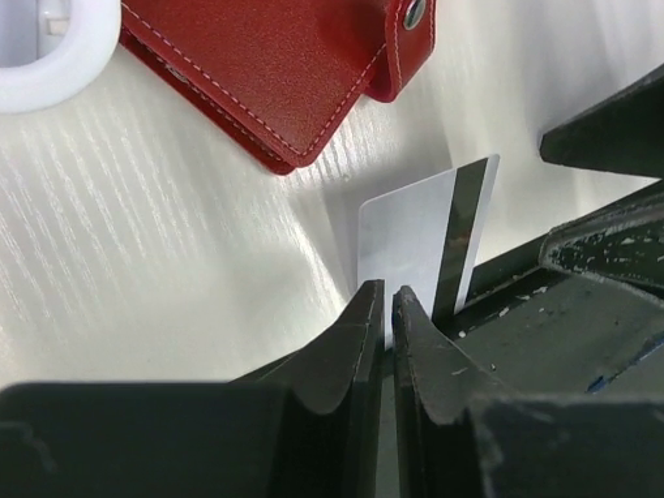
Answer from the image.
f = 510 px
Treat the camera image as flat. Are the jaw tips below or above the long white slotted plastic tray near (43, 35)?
Below.
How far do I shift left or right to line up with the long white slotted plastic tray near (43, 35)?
8.7 centimeters to the left.
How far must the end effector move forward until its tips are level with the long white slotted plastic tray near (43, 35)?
3.9 centimeters.
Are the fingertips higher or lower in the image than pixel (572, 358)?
Higher.
